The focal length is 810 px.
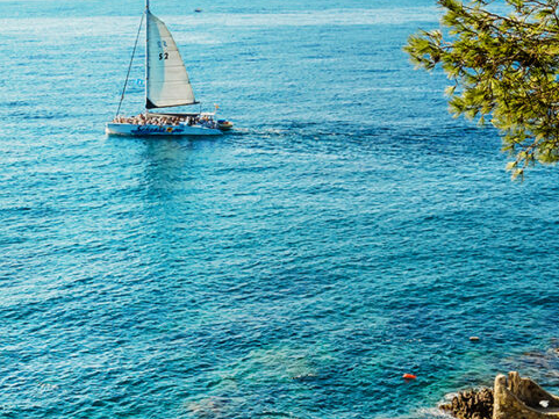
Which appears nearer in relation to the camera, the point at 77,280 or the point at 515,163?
the point at 515,163

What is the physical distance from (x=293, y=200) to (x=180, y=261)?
16710mm

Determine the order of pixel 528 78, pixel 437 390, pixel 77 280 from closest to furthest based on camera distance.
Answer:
pixel 528 78, pixel 437 390, pixel 77 280

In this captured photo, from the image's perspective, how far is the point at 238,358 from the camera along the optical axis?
171 feet

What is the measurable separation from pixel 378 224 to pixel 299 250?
8646mm

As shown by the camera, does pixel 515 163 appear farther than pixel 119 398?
No

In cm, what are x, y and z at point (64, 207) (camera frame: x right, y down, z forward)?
(-2021, -22, 7902)

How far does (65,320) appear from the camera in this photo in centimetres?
5713

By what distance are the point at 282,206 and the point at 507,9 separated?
64022 mm

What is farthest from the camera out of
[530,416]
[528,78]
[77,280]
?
[77,280]

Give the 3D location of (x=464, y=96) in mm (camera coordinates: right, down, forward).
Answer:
(3044, -1857, 13035)

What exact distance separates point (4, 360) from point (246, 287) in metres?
17.8

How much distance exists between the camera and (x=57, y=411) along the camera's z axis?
47.5 m

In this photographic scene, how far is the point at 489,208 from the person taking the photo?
7447cm

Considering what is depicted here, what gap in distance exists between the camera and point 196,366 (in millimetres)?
51501

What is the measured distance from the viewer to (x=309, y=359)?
51736mm

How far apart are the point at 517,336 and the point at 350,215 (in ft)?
84.1

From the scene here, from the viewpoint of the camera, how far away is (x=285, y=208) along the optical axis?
77853 mm

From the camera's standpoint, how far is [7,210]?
7763cm

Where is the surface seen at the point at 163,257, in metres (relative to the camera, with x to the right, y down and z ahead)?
(-9.52, 3.96, 68.23)

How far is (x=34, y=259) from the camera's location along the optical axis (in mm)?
66685

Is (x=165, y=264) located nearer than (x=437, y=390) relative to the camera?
No

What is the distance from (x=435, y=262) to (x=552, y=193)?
2013 cm
